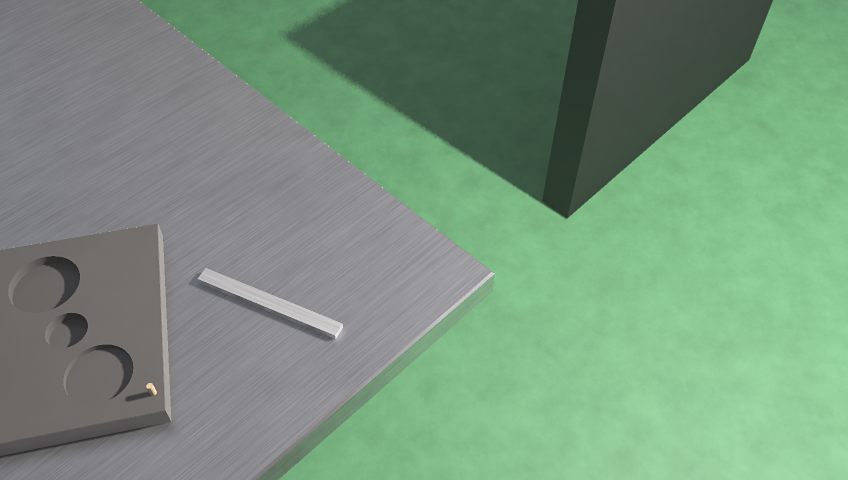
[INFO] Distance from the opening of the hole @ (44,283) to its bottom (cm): 0.9
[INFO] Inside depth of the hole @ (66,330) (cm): 0.9
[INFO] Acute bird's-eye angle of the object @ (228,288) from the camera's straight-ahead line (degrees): 66
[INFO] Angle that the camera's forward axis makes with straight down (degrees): 38
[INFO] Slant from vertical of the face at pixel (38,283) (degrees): 90
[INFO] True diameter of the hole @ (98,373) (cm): 4.9
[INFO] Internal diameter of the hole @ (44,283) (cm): 5.4
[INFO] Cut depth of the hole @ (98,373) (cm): 0.5
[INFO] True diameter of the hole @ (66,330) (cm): 3.1
